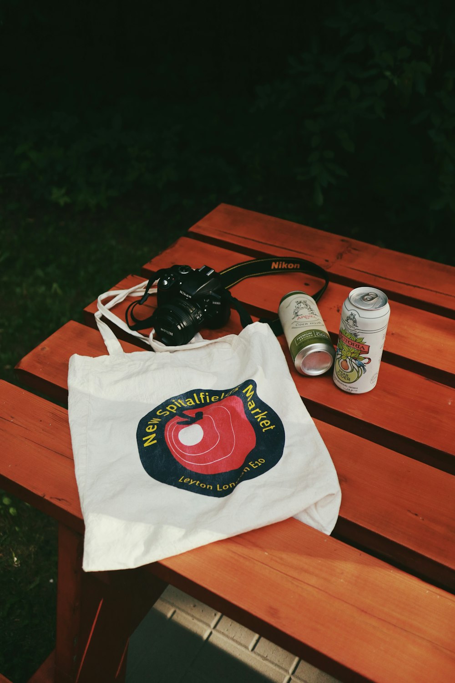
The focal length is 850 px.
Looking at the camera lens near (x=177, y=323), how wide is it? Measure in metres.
approximately 0.07m
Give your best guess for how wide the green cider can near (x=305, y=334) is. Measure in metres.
approximately 0.06m
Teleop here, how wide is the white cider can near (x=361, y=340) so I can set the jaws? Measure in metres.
approximately 0.06m
